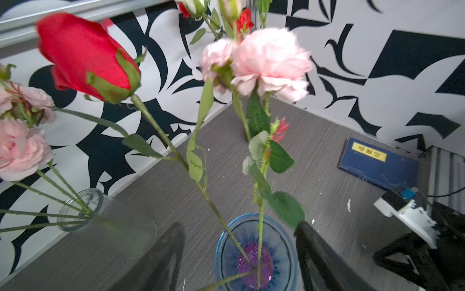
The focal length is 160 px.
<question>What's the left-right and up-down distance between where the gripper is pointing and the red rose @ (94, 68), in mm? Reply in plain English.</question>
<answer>To point right at the red rose @ (94, 68), I need to shift 87 mm left and 79 mm up.</answer>
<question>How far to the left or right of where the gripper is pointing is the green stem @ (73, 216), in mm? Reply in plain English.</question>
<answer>Taken left-right from the claw, the green stem @ (73, 216) is located 280 mm left.</answer>
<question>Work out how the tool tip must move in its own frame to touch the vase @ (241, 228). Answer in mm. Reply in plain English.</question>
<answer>The hand-frame displacement from the fingertips to the vase @ (241, 228) is 6 mm right, 127 mm down and 95 mm forward.</answer>
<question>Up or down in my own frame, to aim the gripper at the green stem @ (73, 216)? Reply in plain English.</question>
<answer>In the gripper's frame, pointing straight at the green stem @ (73, 216) requires the gripper to move down.</answer>
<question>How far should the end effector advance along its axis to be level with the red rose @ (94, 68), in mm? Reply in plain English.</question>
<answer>The remaining forward travel before the fingers are even with the red rose @ (94, 68) is 46 mm.</answer>
